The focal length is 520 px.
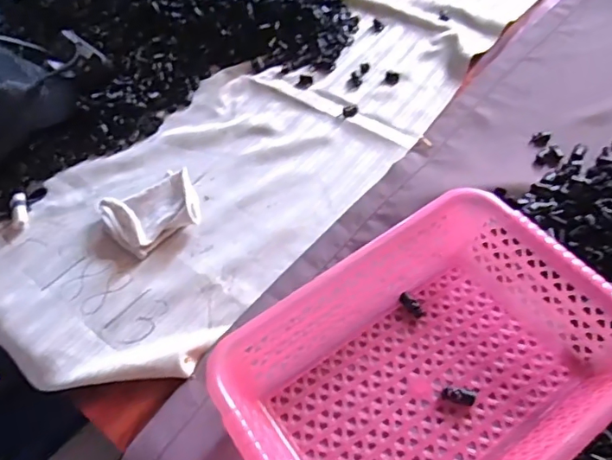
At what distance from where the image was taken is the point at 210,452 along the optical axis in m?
0.43

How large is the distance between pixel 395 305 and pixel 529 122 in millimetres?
322

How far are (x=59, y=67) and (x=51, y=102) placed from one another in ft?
0.18

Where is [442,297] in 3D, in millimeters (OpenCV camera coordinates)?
(134, 66, 515)

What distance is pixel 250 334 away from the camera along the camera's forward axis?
0.43m

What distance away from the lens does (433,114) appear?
658 mm

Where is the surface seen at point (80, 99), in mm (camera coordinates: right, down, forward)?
(-287, -167, 669)

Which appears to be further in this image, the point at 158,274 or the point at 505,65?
the point at 505,65

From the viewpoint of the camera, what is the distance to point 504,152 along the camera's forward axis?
2.042ft

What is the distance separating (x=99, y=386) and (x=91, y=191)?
249 millimetres

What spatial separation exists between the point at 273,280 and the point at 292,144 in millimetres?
195

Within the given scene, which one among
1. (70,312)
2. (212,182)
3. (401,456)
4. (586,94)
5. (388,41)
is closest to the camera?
(401,456)

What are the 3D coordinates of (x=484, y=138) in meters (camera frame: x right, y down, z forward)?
(0.217, -0.111, 0.638)

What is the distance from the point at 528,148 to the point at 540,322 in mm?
238

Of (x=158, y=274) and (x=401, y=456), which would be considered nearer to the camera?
(x=401, y=456)

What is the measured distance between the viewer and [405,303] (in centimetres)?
50.5

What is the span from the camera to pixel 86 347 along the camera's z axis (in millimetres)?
500

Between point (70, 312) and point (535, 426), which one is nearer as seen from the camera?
point (535, 426)

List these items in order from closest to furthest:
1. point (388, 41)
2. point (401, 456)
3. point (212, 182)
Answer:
point (401, 456) → point (212, 182) → point (388, 41)

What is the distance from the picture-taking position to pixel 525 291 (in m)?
0.49

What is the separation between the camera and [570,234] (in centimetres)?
52.6

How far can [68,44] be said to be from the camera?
2.264ft

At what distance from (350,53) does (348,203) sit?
268mm
